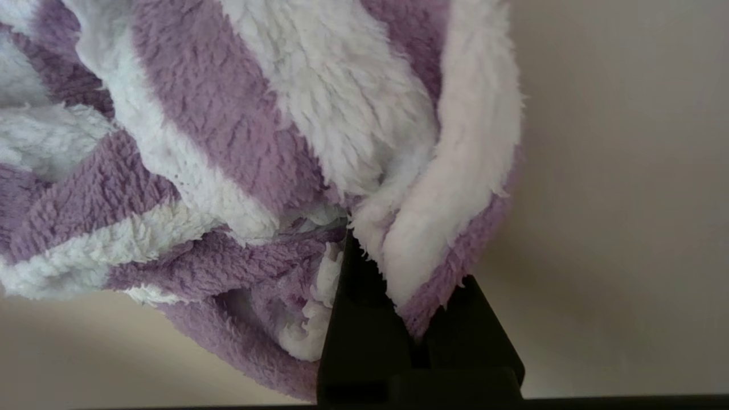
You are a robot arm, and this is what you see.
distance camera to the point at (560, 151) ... 9.4 centimeters.
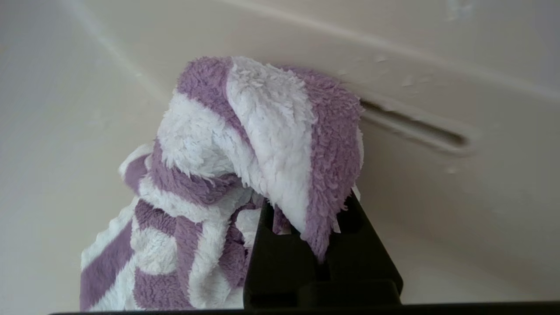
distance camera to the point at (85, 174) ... 23.1 centimeters.
